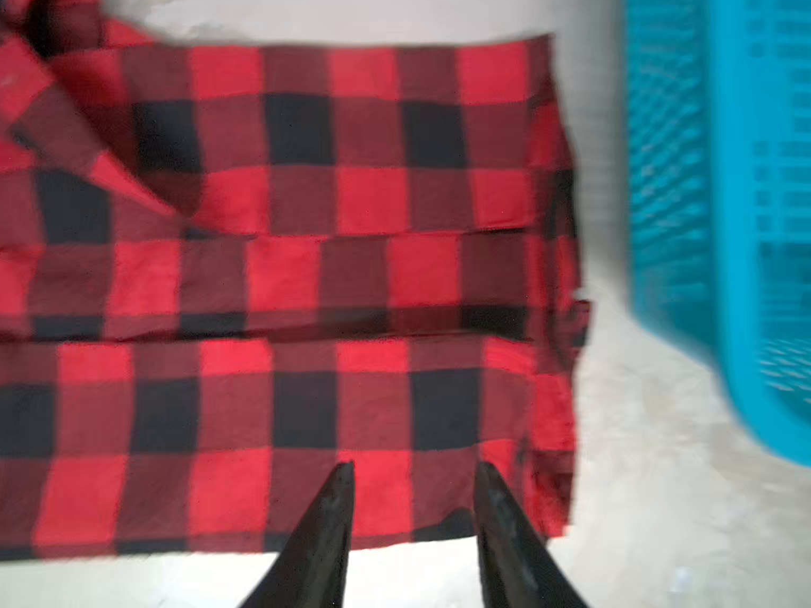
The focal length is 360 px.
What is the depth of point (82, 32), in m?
0.200
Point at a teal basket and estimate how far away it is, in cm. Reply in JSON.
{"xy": [779, 84], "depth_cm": 22.9}
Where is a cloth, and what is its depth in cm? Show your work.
Location: (245, 270)
Edges: (248, 47), (248, 550)
Span in the image = 550 − 47 = 503 px
Physical span ≈ 25.5 cm
Depth = focal length × physical span ÷ span in the image = 360 × 25.5 ÷ 503 = 18.3 cm
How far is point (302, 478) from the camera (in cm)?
19.0
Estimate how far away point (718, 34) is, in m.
0.122
